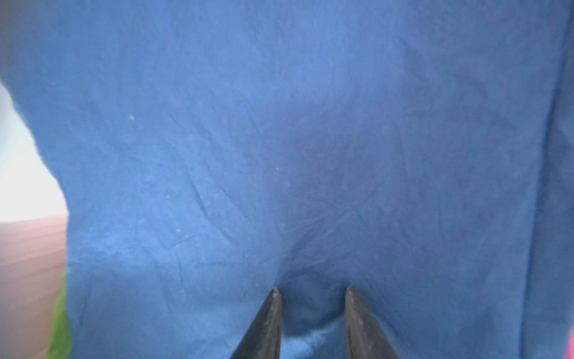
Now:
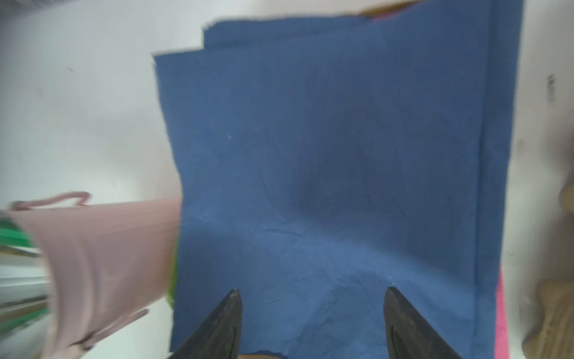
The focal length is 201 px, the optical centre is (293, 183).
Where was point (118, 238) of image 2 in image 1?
out of view
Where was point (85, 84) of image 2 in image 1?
out of view
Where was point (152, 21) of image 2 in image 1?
out of view
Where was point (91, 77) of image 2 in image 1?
out of view
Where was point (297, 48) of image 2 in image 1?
out of view
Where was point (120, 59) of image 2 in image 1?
out of view
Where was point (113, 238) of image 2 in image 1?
out of view
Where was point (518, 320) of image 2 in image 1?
out of view
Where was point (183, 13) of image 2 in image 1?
out of view
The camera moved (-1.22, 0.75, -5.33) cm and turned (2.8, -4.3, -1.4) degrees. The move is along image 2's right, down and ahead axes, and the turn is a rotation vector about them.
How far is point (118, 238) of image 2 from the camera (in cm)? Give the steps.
In image 1: out of view, so can't triangulate
Depth by eye ≈ 13.1 cm
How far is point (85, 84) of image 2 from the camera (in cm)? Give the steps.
In image 1: out of view, so can't triangulate
Depth by eye ≈ 25.5 cm
